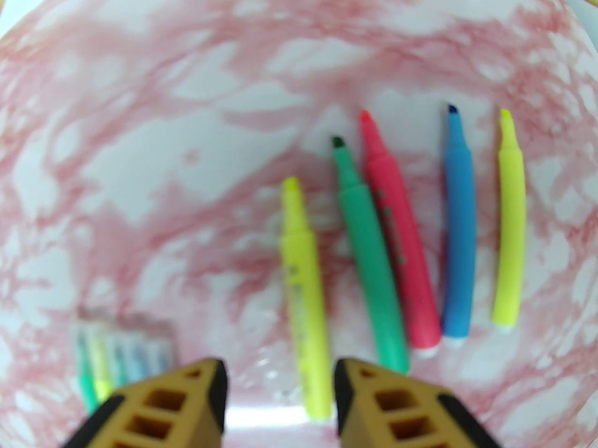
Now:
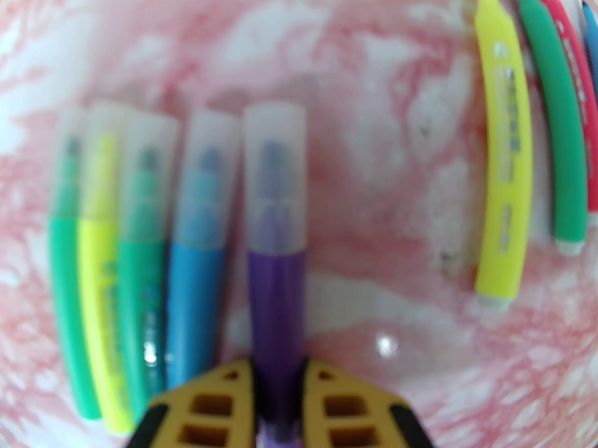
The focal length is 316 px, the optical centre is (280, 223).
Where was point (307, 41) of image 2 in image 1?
[178, 285]
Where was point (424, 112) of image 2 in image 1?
[250, 318]
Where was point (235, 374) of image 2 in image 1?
on the gripper
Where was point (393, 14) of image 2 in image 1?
[225, 252]
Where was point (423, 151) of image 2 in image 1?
[253, 341]
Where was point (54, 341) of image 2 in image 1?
hidden
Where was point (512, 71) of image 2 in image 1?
[301, 283]
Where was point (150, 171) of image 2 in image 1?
[121, 360]
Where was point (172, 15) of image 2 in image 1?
[108, 265]
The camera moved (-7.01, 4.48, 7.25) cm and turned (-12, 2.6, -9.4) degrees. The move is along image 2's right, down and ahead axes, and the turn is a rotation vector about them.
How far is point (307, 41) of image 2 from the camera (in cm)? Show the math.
In image 1: (178, 285)
Lens distortion: too large to triangulate
Depth by eye ≈ 8.2 cm
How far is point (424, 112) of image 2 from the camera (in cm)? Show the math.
In image 1: (250, 318)
Lens distortion: too large to triangulate
Depth by eye ≈ 8.2 cm
